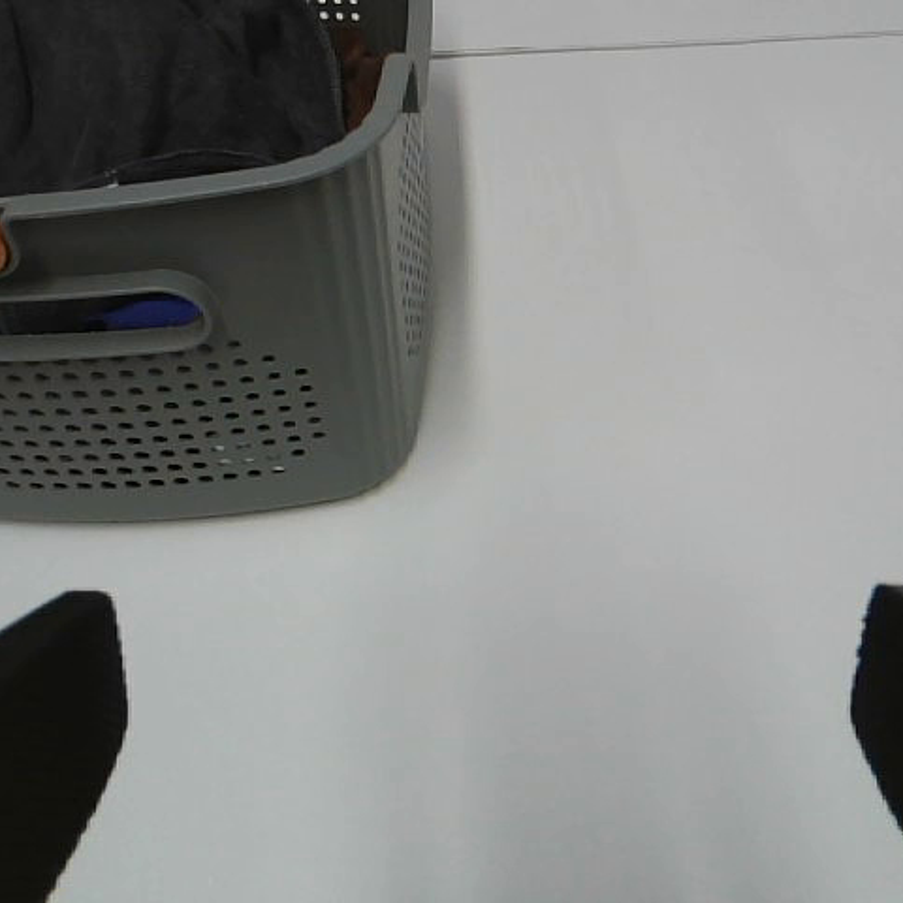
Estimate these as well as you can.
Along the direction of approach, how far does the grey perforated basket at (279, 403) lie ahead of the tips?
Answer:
About 25.0 cm
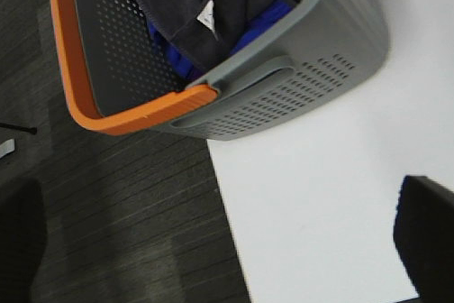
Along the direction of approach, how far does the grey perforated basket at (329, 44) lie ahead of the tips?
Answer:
About 22.7 cm
